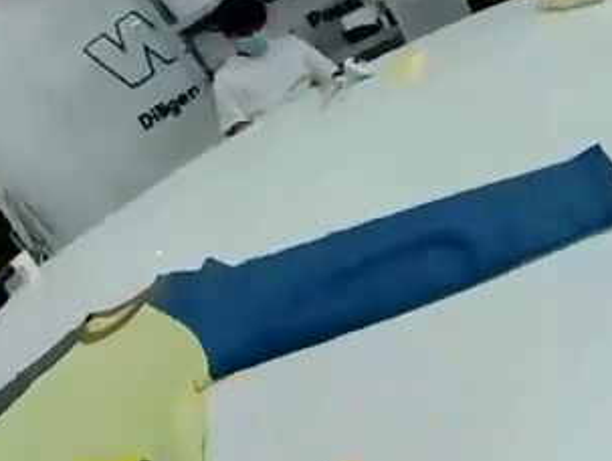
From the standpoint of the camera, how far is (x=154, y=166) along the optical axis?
2782mm

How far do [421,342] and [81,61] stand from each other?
9.578ft

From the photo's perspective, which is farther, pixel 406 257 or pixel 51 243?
pixel 51 243

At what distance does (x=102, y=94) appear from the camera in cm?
252.3

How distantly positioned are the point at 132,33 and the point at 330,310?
2.78 meters

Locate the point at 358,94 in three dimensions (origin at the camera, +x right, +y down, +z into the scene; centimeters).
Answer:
(10.9, -26.7, 80.9)

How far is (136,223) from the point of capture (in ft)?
2.86

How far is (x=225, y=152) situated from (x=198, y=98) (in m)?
1.86

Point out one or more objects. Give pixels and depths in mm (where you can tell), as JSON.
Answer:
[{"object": "white table", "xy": [606, 373]}, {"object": "long blue band", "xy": [404, 261]}, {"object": "pale yellow garment", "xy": [102, 413], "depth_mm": 291}]

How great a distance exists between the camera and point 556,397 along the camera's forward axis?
14.7 cm

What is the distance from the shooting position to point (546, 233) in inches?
9.04

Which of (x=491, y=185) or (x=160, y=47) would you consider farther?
(x=160, y=47)

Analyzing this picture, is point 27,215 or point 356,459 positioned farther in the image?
point 27,215

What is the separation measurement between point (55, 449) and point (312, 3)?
9.079ft

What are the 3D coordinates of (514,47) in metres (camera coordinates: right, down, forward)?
(0.346, -0.296, 0.589)

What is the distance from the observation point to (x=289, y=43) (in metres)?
1.72

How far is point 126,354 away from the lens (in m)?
0.36

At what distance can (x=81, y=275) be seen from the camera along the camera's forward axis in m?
0.75
